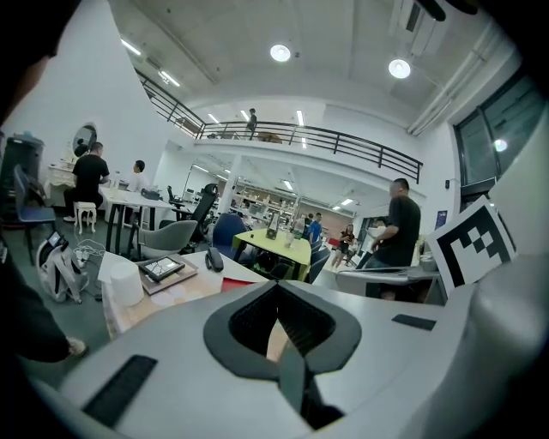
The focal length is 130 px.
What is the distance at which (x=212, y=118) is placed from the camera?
4.358m

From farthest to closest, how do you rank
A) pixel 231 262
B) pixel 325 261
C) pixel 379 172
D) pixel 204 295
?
pixel 379 172 → pixel 325 261 → pixel 231 262 → pixel 204 295

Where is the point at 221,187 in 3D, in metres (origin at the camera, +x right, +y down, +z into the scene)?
(-2.366, -1.377, 5.441)

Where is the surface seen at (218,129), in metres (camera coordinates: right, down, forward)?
(-2.144, -3.388, 4.109)

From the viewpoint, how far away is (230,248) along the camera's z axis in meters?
1.435

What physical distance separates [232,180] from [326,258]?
341.8 centimetres

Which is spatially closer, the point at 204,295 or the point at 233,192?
the point at 204,295

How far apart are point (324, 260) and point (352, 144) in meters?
3.525

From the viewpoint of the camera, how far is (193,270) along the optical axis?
46.3 centimetres

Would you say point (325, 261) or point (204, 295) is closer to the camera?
point (204, 295)

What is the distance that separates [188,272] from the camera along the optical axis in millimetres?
437

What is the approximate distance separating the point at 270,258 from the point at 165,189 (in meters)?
4.976

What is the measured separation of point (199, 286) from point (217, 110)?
6.161 m

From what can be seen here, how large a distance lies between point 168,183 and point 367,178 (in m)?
6.551

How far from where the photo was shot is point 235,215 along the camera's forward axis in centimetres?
158.2

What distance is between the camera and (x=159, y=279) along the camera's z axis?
32.1cm

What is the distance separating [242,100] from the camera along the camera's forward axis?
11.682 feet

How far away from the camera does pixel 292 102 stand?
3.479 metres

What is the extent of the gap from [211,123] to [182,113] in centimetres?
118.7

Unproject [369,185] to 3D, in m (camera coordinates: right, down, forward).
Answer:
(2.518, -0.872, 2.960)

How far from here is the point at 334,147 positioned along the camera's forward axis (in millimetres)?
3101

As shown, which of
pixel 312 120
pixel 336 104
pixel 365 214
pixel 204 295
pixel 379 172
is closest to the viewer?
pixel 204 295

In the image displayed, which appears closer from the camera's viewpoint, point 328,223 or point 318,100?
point 318,100
